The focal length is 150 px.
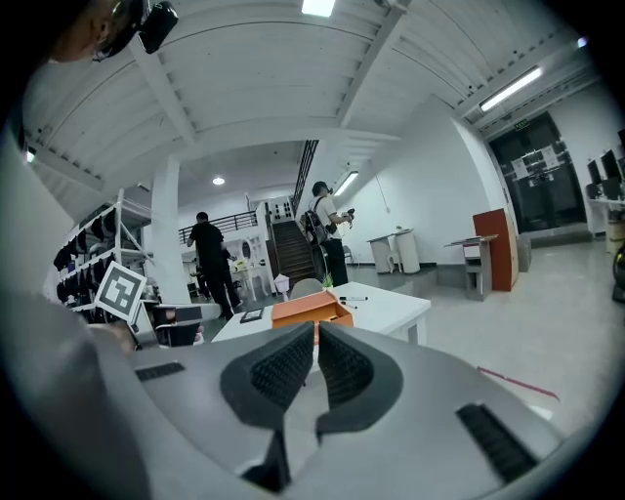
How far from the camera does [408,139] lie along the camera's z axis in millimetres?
2008

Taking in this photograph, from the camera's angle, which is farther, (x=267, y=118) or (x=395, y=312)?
(x=267, y=118)

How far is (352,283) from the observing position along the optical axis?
954 mm

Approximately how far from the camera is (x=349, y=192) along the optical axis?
4.40 meters

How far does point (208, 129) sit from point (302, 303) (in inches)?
95.17

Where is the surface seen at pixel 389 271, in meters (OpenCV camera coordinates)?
(1.575, 0.477, 2.915)

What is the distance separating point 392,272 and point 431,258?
0.81m

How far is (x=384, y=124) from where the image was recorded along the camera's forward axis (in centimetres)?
197.2

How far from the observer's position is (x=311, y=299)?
0.60m

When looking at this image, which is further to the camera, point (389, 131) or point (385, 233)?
point (385, 233)

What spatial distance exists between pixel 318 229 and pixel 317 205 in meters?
0.29

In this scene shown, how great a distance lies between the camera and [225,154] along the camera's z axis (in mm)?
5029

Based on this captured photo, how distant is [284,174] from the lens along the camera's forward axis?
23.963ft

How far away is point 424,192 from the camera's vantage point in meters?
2.10

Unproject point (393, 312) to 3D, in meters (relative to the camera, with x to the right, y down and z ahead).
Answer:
(0.267, 0.213, 0.447)

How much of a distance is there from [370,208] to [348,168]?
1184 mm

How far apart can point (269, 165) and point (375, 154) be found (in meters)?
5.45

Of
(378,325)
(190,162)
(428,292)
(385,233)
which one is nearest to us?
(378,325)

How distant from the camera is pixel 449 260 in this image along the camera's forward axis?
1917 mm

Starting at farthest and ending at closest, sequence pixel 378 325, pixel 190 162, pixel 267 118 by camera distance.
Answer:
pixel 190 162 → pixel 267 118 → pixel 378 325

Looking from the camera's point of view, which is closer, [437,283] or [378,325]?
[378,325]

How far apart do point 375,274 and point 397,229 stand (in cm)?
108.5

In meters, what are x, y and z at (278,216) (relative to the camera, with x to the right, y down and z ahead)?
(-2.016, -1.863, 8.024)
